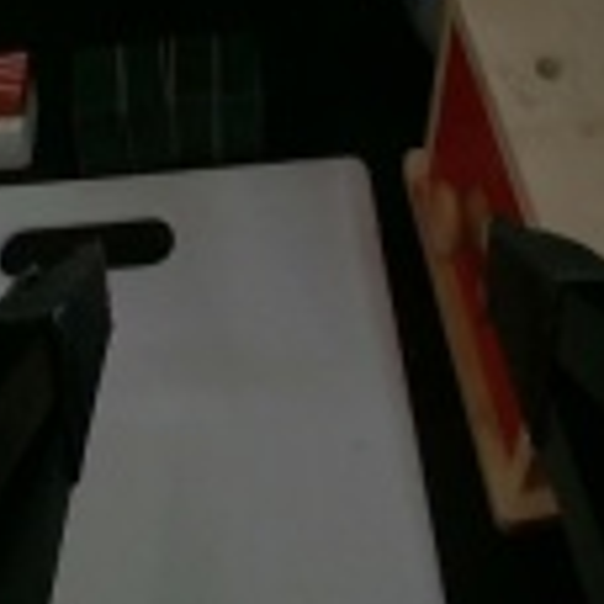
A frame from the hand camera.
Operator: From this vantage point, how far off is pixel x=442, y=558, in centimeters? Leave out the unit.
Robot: 30.4
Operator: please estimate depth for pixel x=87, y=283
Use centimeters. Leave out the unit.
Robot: 13.1
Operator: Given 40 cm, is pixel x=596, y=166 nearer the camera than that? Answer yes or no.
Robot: Yes
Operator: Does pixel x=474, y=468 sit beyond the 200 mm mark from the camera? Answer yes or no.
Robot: Yes
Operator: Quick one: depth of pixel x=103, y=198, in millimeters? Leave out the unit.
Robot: 371
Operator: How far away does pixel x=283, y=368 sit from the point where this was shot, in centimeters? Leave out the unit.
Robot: 33.5
